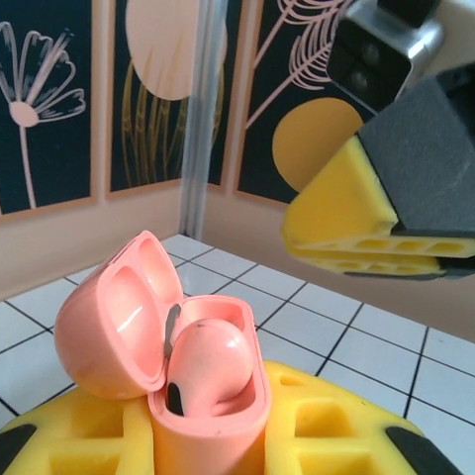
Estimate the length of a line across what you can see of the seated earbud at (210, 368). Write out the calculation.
Actual size: about 1.5 cm
Opposite edges: (168, 368), (252, 368)
Size in the image = 252 - 168 = 84 px
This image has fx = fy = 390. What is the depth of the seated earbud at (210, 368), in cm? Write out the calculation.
Distance = focal length * actual size / size in the image = 390 * 1.5 / 84 = 7.0 cm
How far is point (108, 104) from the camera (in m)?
0.636
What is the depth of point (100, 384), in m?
0.062
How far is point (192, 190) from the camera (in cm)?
87.3
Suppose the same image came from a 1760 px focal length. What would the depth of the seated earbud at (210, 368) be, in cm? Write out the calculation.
Distance = focal length * actual size / size in the image = 1760 * 1.5 / 84 = 31.4 cm
